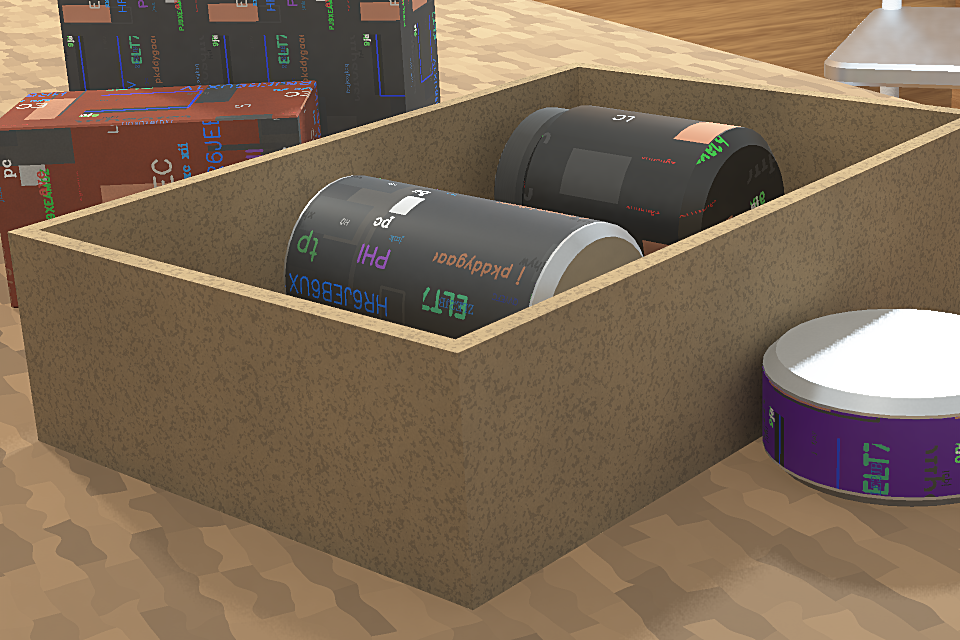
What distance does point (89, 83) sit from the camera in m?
0.833

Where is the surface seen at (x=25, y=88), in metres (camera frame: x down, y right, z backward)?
(-0.152, -0.299, -1.172)

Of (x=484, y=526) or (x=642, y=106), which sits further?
(x=642, y=106)

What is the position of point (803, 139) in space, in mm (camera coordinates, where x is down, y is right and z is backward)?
(-73, 130, -718)

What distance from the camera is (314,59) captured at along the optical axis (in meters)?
0.802

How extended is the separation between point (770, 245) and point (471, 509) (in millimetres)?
150

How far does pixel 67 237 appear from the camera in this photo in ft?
1.892

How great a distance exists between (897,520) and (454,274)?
6.44 inches

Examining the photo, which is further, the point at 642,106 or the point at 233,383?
the point at 642,106

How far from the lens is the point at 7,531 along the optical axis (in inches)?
21.50

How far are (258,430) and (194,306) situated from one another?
0.042 m

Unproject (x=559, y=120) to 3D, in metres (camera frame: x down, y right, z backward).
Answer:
(-0.080, 0.032, -0.714)

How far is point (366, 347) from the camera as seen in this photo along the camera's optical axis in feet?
1.583

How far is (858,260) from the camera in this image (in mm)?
610

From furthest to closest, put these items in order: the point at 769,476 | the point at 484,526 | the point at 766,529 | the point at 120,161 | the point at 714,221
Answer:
the point at 120,161, the point at 714,221, the point at 769,476, the point at 766,529, the point at 484,526

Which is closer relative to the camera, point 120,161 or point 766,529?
point 766,529

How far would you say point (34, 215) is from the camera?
0.733 metres

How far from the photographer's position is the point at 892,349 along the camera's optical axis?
1.820 feet

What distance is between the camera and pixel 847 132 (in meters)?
0.704

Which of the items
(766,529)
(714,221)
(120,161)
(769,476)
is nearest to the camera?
(766,529)

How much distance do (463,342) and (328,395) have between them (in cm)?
5.3

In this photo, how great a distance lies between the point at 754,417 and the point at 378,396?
0.149 m

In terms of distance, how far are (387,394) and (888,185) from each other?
22.4 cm
